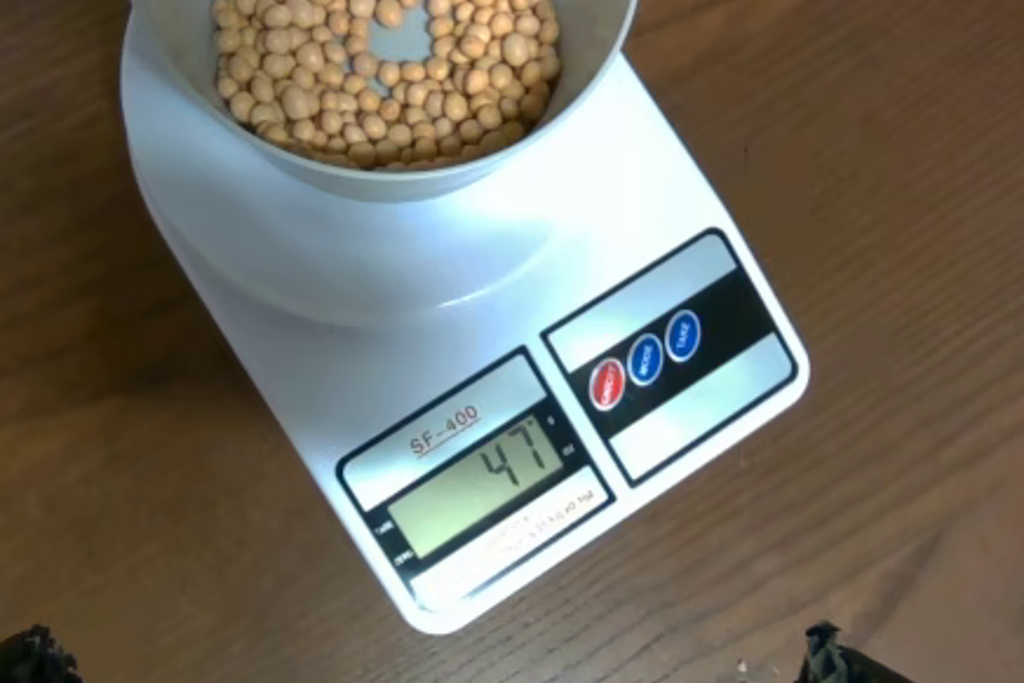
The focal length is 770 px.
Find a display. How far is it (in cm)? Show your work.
Location: (515, 461)
Endpoints: (404, 532), (548, 440)
Span in the image = √((548 − 404)² + (532 − 440)²) = 171 px
Actual span ≈ 5.1 cm
Depth = focal length × actual span ÷ span in the image = 770 × 5.1 ÷ 171 = 23.0 cm
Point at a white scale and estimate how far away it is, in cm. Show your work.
Location: (515, 339)
Endpoints: (242, 360), (653, 104)
Span in the image = √((653 − 242)² + (360 − 104)²) = 484 px
Actual span ≈ 14.9 cm
Depth = focal length × actual span ÷ span in the image = 770 × 14.9 ÷ 484 = 23.7 cm
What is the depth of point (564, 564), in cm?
24.3
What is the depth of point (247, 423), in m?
0.240
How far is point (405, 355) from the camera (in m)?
0.224
